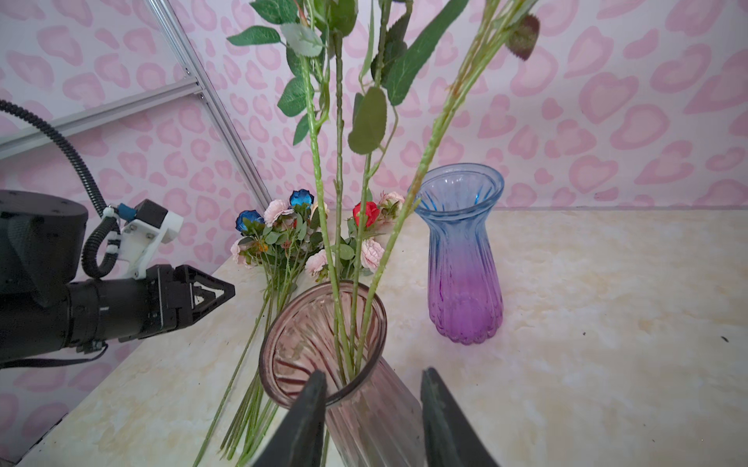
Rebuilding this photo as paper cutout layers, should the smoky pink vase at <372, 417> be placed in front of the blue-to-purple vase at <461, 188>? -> yes
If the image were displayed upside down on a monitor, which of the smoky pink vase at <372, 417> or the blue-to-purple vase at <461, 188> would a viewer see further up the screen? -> the smoky pink vase
